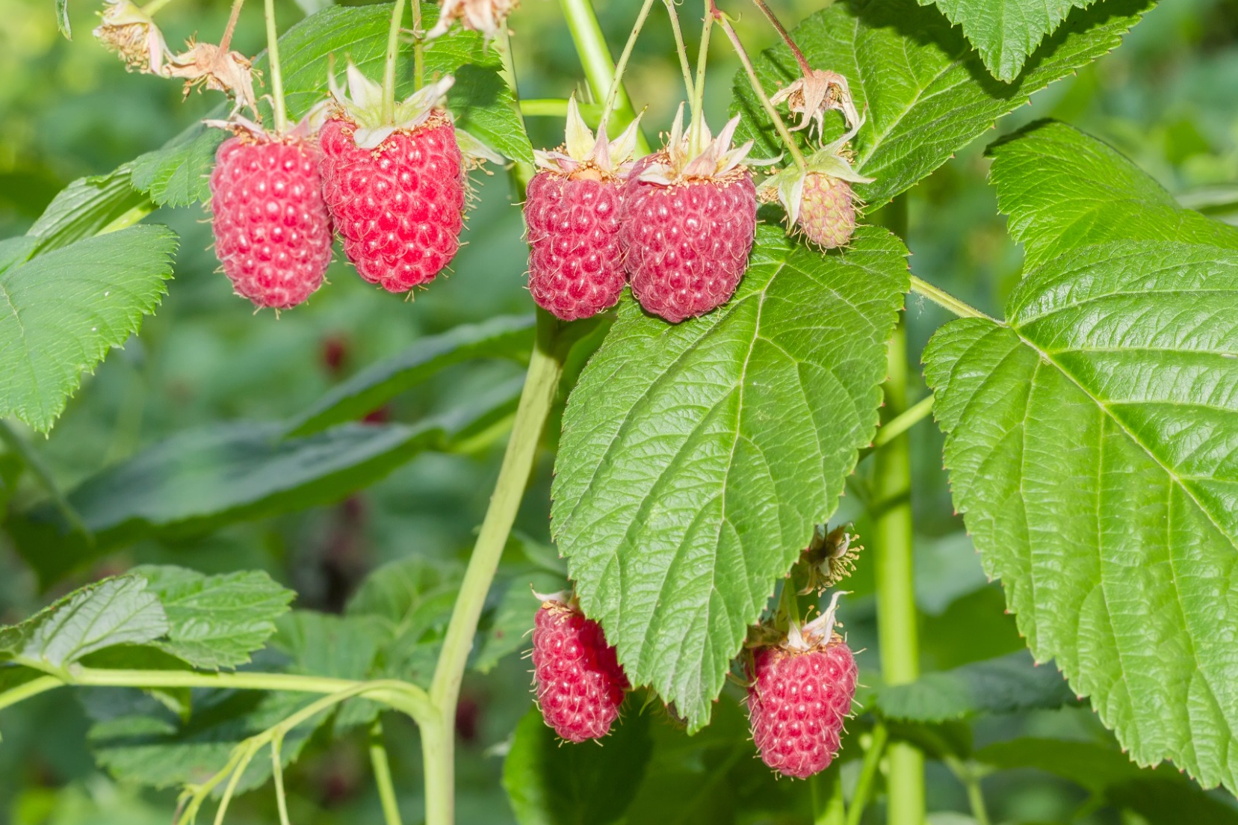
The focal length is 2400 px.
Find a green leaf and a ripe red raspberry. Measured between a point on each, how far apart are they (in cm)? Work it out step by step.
Green leaf: at (1227, 531), depth ≈ 29.8 cm
Ripe red raspberry: at (689, 224), depth ≈ 29.3 cm
Offset across the image ≈ 7.7 cm
Depth offset = 29.8 - 29.3 = 0.5 cm
Total distance = √(offset across the image² + depth offset²) = √(7.7² + 0.5²) = 7.7 cm
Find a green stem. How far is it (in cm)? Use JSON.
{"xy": [899, 672], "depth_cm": 38.1}
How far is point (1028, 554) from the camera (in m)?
0.298
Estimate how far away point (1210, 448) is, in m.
0.303
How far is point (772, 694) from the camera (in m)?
0.313
